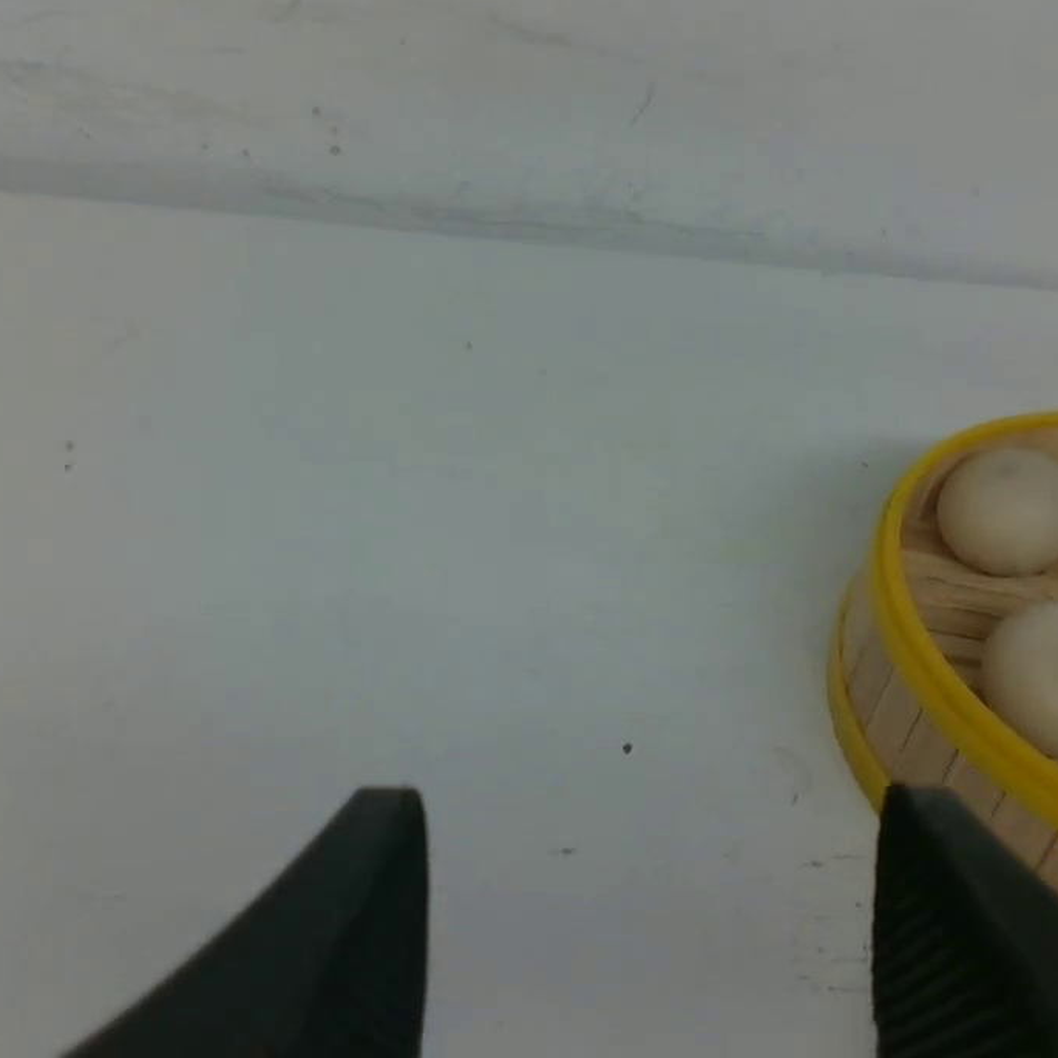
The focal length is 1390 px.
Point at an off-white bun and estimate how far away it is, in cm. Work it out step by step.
Location: (1010, 504)
Endpoints: (1009, 450), (1009, 575)
Span in the image = 575 - 450 = 125 px
Physical span: about 4.8 cm
Depth = focal length * physical span / span in the image = 1390 * 4.8 / 125 = 53.4 cm
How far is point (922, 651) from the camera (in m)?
0.45
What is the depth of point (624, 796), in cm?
46.2
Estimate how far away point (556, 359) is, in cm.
65.3
